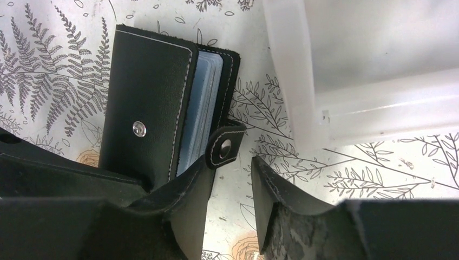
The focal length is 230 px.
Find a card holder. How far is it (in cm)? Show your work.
Position in the image: (153, 58)
Edge pixels: (148, 179), (179, 39)
Size in the image = √((179 − 148)² + (179 − 39)²) = 143 px
True size ≈ 8.0 cm
Depth = focal length × true size ÷ size in the image = 230 × 8.0 ÷ 143 = 12.9 cm
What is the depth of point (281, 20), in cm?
6.1
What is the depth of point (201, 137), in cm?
13.9
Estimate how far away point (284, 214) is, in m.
0.061
